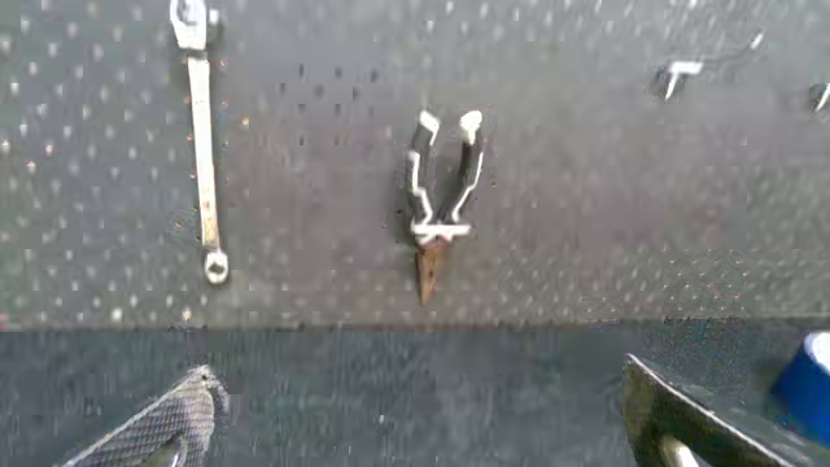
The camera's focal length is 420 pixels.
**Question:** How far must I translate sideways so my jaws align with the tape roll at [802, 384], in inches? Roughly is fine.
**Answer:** 12 inches to the right

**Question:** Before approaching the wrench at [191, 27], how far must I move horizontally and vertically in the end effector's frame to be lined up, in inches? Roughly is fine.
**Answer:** 6 inches to the left / 3 inches up

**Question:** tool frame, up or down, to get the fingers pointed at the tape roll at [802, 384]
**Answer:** down

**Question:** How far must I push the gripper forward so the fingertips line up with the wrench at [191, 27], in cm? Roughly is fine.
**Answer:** 22 centimetres

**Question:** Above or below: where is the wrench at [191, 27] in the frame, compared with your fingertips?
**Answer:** above

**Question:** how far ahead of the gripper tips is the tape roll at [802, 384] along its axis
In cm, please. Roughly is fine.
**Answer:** 20 centimetres

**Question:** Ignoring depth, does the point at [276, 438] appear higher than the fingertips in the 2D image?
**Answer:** no

